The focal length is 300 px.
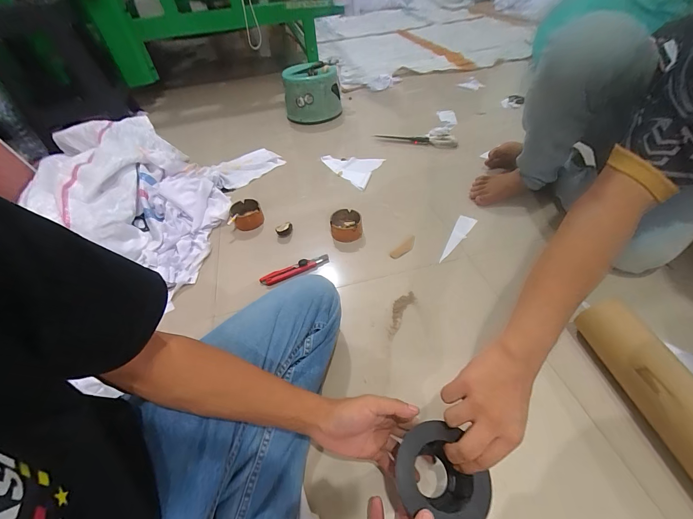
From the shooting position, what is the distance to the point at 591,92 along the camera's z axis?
0.530 metres

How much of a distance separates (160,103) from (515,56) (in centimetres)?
232.0

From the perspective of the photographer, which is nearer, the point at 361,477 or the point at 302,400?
the point at 302,400

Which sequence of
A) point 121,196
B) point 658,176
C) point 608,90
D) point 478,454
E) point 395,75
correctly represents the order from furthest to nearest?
point 395,75 > point 121,196 > point 608,90 > point 658,176 > point 478,454

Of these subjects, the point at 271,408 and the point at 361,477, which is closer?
the point at 271,408

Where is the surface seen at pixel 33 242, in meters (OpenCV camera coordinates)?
(-1.092, -0.059, 1.048)

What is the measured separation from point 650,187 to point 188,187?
3.305 ft

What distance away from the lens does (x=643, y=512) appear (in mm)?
389

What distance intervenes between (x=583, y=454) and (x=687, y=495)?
0.386 ft

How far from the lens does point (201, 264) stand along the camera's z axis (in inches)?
30.41

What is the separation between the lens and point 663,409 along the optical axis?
43.1 cm

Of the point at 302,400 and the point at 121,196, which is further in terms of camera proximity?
the point at 121,196

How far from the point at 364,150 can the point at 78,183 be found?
3.177 feet

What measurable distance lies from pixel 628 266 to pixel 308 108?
121.6cm

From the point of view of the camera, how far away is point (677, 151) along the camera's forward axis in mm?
366

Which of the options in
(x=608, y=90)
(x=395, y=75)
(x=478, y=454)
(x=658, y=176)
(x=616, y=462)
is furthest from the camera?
(x=395, y=75)

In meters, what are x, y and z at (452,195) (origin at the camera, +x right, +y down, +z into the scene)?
(0.342, -0.207, 0.966)

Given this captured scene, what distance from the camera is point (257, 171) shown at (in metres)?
1.068

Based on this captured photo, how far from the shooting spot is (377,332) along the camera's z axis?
599 mm

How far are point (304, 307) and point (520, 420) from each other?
32.8 centimetres

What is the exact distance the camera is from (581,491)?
0.410 meters

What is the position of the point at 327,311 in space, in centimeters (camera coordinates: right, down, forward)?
(-3.3, 8.8, 51.0)

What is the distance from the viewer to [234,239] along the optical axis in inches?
33.07
